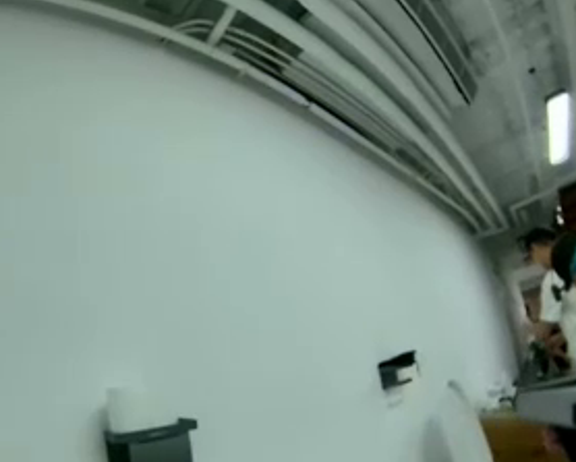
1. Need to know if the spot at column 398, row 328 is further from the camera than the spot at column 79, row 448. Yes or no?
Yes
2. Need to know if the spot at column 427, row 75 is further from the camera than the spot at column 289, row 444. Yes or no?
Yes
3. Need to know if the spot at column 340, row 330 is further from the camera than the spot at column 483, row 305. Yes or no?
No
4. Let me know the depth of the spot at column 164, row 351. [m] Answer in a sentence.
I'd say 0.73 meters.
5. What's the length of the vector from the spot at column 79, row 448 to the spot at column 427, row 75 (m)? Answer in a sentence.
My estimate is 2.88 meters.
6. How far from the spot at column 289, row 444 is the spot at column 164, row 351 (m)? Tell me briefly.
Roughly 0.54 meters in a straight line.
